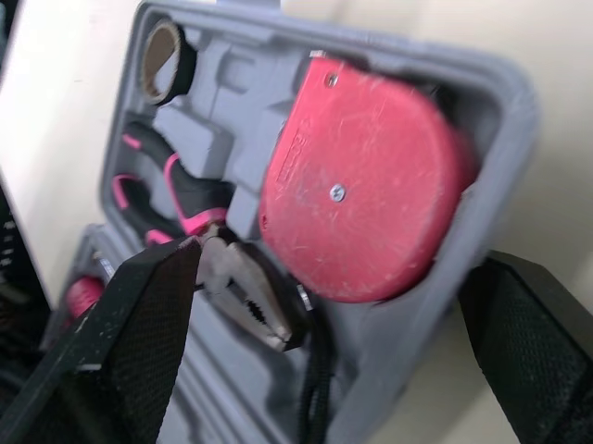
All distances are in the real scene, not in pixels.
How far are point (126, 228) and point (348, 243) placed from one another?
14.6cm

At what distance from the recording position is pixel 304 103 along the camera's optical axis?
0.099m

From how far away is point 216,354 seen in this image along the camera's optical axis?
0.134m

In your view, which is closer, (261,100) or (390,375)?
(390,375)

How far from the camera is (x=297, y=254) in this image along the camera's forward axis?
0.100 m

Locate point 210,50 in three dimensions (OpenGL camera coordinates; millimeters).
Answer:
(-36, 74, -152)

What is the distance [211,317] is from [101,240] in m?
0.106

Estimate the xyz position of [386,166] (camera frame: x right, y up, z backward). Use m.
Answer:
(0.020, 0.013, -0.081)

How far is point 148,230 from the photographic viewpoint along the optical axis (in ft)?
0.577

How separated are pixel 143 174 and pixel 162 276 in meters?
0.145

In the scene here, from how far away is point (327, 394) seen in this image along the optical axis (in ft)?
0.330

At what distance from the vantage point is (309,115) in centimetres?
9.8

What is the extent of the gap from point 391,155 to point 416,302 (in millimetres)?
33

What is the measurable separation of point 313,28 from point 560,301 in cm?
8.9

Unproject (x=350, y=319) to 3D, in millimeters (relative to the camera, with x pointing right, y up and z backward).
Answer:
(15, -27, -103)

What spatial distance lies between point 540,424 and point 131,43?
21.8 cm

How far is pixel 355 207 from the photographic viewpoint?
0.087 meters

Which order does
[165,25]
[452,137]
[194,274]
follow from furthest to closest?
1. [165,25]
2. [194,274]
3. [452,137]

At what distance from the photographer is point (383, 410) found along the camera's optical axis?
0.080 metres

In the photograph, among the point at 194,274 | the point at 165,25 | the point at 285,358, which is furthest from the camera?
the point at 165,25

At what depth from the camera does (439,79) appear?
0.077m

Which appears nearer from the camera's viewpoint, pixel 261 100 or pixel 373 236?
pixel 373 236
